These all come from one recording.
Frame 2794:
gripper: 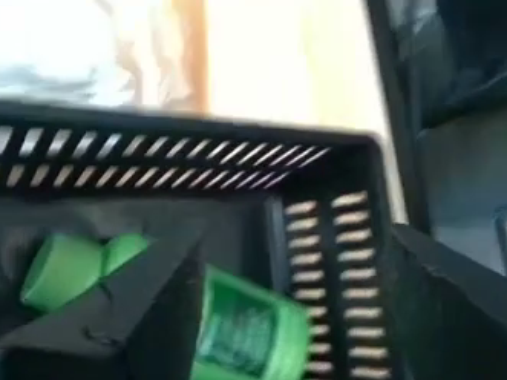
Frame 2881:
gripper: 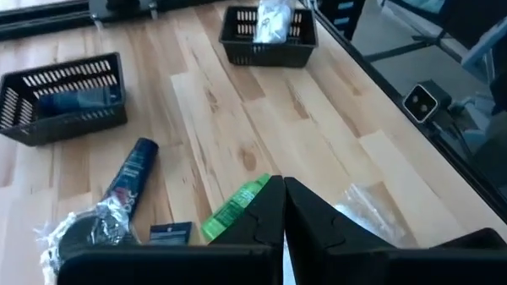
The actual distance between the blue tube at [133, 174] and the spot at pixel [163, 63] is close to 23.4 cm.
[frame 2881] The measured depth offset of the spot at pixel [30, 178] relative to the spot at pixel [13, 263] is 5.9 cm.
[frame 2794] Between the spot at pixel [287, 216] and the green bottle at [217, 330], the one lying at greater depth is the spot at pixel [287, 216].
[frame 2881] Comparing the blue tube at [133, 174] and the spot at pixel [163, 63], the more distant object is the spot at pixel [163, 63].
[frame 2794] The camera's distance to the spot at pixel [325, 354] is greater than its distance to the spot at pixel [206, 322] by 2.7 cm.
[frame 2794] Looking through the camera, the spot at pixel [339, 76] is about 26.1 cm away.
